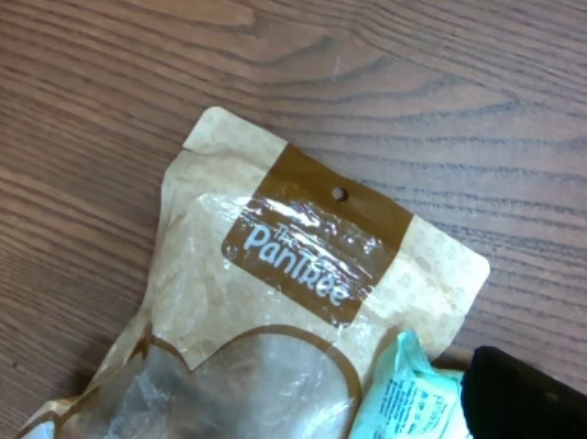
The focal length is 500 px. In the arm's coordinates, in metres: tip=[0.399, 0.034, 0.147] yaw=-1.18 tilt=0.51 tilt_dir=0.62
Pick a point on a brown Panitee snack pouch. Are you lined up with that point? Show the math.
Brown Panitee snack pouch: at (303, 269)
Going straight down, the gripper lands at: (259, 280)
Offset right in the picture ≈ 0.019 m
Offset up in the picture ≈ 0.005 m
Picture right, in the arm's axes = (cos(yaw), sin(yaw)) = (cos(-1.18), sin(-1.18)) = (0.381, -0.925)
Picture up, in the arm's axes = (-sin(yaw), cos(yaw)) = (0.925, 0.381)
Move = offset right * picture right + offset up * picture up = 0.019 * (0.381, -0.925) + 0.005 * (0.925, 0.381) = (0.012, -0.016) m
New position = tip + move = (0.399, 0.034) + (0.012, -0.016) = (0.411, 0.018) m
Distance to move = sqrt(0.012^2 + (-0.016)^2) = 0.02000 m
Lined up (within 0.02 m)? 0.02000 >= 0.02, so no
